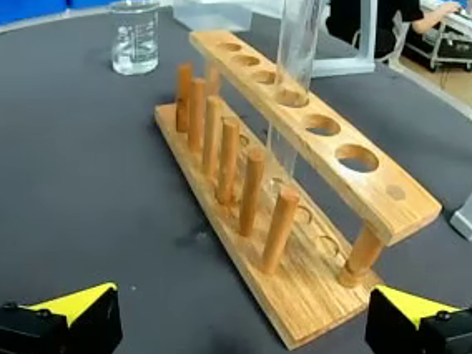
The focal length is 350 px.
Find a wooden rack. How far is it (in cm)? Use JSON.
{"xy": [311, 281], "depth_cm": 18.8}
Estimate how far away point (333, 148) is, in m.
0.168
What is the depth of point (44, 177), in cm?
25.1
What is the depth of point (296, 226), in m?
0.220
